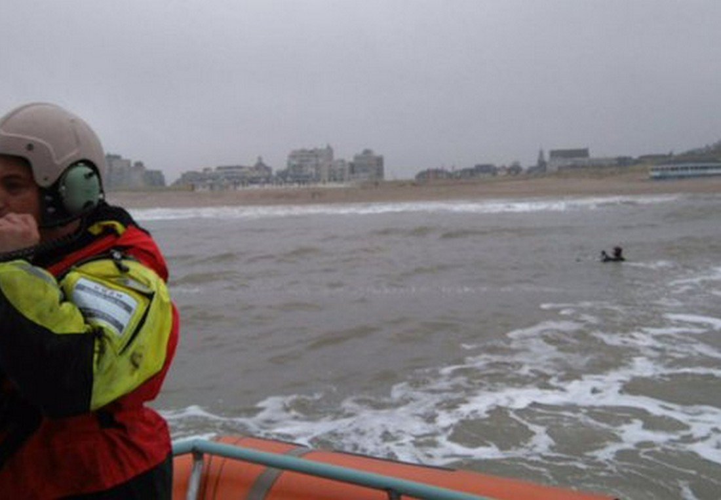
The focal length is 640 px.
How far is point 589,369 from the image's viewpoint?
7176mm

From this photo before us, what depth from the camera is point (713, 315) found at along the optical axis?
980 cm

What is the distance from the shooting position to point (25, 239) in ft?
4.04

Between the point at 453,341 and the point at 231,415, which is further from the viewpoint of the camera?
the point at 453,341

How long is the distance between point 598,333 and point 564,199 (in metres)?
43.1

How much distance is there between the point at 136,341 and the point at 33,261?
28cm

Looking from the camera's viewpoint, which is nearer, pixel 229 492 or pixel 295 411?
pixel 229 492

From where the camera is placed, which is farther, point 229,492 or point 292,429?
point 292,429

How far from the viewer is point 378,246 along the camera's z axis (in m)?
22.3

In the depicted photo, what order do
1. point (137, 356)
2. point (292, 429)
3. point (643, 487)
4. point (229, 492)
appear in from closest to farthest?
1. point (137, 356)
2. point (229, 492)
3. point (643, 487)
4. point (292, 429)

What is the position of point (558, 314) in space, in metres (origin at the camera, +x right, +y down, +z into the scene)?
(3.15, 1.02, 10.19)

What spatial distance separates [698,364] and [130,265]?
7333mm

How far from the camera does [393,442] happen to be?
5449 mm

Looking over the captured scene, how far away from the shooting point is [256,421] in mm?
6039

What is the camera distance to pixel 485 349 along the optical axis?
8.21 m

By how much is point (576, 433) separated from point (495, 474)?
1127 millimetres

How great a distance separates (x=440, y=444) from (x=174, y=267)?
14.1 metres

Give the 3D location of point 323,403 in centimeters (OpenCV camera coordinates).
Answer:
(-37, 155, 647)

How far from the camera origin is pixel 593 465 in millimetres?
4824

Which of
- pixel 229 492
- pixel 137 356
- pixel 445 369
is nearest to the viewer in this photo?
pixel 137 356

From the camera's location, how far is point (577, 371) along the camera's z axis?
715 centimetres

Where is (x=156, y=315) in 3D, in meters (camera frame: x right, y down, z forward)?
(-0.44, 0.14, 1.38)

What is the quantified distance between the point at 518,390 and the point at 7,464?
5.77m
